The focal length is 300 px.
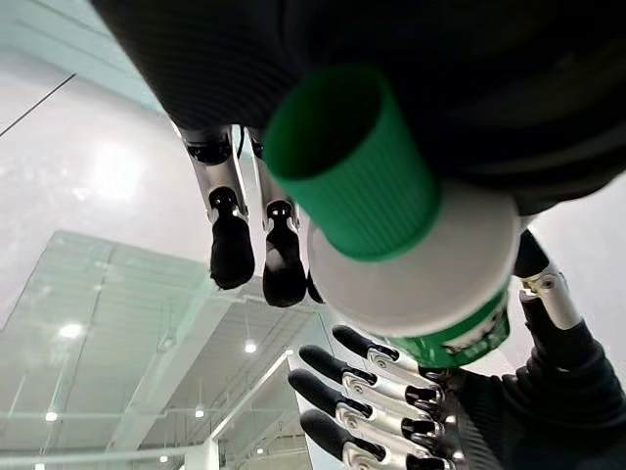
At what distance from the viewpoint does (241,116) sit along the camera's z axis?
0.255ft

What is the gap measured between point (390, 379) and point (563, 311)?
0.098 meters

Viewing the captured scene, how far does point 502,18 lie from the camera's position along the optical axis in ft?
0.150

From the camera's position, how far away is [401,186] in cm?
6.3

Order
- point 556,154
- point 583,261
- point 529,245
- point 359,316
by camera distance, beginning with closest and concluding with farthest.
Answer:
point 556,154
point 359,316
point 529,245
point 583,261

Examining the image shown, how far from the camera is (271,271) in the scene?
0.133 m

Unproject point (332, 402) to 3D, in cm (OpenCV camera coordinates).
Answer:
(0.8, 9.0, 18.5)

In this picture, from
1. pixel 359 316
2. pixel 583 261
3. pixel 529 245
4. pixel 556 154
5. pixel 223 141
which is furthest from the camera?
pixel 583 261

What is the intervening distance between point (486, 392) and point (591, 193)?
0.489 feet

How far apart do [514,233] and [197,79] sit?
79 mm

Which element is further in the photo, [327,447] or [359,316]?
[327,447]

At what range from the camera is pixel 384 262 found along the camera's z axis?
0.079 meters

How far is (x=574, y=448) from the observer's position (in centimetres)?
14.2

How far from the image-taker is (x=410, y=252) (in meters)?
0.075

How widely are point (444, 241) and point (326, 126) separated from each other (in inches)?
1.47

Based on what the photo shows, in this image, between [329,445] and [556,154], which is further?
[329,445]

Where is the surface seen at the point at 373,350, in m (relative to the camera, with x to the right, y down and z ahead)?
(0.036, 0.064, 0.203)

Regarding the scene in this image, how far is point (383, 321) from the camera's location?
7.8 centimetres

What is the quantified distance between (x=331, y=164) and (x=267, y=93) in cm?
2.3

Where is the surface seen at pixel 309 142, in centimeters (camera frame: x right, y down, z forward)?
(-0.2, -2.4, 6.6)

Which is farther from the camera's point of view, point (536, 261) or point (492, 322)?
point (536, 261)

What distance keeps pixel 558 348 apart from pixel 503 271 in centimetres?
12.6

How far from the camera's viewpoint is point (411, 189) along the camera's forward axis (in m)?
0.063
